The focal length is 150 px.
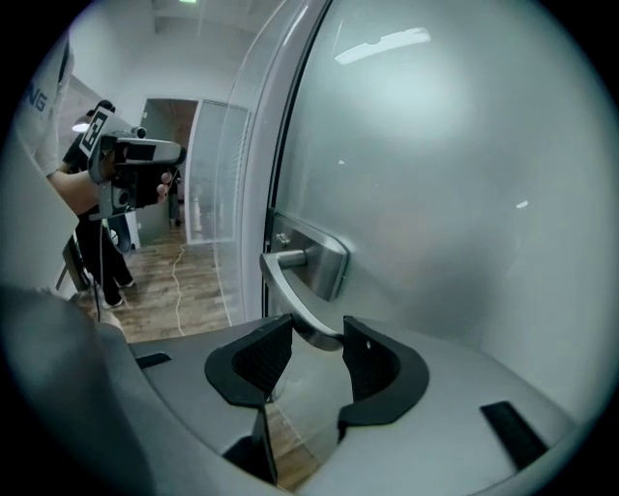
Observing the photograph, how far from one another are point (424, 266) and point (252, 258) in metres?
0.255

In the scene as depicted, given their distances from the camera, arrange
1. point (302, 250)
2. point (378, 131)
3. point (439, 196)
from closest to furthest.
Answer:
point (439, 196)
point (378, 131)
point (302, 250)

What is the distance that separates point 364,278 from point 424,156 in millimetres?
105

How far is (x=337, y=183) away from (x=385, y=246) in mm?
76

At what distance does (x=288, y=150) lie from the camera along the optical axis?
0.649ft

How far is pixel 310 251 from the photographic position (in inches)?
6.19

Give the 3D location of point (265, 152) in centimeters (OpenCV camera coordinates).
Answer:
(-7.3, -14.7, 20.2)

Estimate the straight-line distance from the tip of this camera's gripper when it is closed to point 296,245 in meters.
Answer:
0.082

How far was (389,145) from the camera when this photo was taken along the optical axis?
0.091 meters

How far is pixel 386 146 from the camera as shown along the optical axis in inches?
3.64

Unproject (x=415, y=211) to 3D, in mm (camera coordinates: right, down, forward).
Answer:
(69, -23, 84)

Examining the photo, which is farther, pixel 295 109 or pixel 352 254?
pixel 295 109

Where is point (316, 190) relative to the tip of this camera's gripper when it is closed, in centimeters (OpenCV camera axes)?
(1.2, -11.7, 5.5)

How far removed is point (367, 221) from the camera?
4.57 inches

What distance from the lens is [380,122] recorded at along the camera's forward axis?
92mm

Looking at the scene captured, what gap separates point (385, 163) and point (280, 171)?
172 mm

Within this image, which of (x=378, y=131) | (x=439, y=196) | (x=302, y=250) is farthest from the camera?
(x=302, y=250)

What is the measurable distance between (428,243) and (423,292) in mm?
33

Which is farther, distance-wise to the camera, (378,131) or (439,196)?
(378,131)

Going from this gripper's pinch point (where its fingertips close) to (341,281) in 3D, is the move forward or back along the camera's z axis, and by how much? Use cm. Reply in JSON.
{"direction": "forward", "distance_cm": 3.9}

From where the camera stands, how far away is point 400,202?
91 mm

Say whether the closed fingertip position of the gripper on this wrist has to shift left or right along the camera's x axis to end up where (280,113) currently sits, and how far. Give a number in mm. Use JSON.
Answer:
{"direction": "left", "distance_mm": 42}

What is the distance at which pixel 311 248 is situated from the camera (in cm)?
15.7

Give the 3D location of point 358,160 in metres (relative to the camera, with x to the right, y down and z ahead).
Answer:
(0.040, -0.075, 0.114)

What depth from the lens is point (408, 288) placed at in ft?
0.301

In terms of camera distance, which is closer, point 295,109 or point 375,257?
point 375,257

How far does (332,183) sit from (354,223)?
1.92 inches
